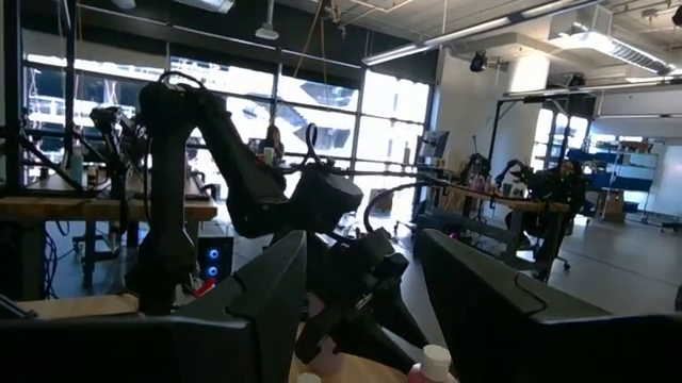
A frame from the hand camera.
The depth of the surface at [551, 35] is 4.21 m.
The depth of the surface at [572, 76] exceeds that of the surface at [330, 230] by 5.35 m.
As far as I can tell, the surface at [379, 112] is 5.36 m from the camera.
